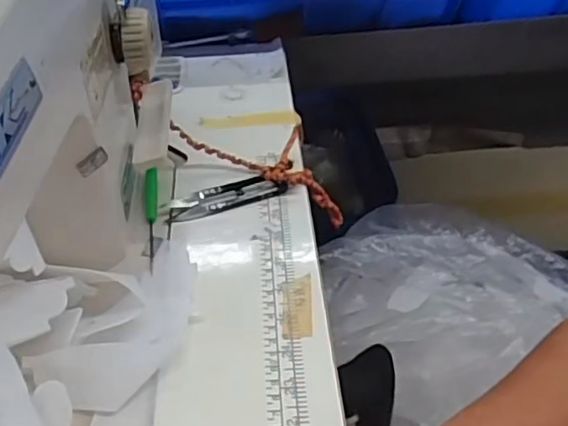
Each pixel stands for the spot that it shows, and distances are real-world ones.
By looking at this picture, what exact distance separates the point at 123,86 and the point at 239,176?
0.388 feet

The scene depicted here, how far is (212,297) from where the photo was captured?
0.417 metres

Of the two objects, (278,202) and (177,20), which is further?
(177,20)

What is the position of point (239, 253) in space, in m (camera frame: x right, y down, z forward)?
(-0.032, 0.029, 0.447)

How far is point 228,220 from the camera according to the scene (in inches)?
18.67

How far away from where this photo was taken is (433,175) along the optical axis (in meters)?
1.271

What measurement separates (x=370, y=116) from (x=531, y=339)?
2.237ft

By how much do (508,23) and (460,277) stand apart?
29.5 centimetres

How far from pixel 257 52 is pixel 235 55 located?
0.078 feet

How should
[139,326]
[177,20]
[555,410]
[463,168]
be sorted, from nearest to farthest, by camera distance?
[555,410]
[139,326]
[177,20]
[463,168]

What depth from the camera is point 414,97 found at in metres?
1.315

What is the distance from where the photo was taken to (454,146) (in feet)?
4.493

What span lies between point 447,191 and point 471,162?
0.251ft

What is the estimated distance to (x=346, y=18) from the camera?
0.684 meters

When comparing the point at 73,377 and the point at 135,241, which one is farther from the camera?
the point at 135,241

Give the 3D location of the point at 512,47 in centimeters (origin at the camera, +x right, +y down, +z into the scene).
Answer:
(27.1, -19.8, 77.1)

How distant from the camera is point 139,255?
17.48 inches

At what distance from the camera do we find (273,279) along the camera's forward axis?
1.406ft

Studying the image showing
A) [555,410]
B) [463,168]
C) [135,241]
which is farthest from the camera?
[463,168]

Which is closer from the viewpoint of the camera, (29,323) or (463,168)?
(29,323)

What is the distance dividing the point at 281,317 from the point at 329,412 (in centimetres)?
7.3

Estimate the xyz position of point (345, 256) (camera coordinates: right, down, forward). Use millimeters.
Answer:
(68, 49, 709)

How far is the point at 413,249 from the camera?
711 millimetres
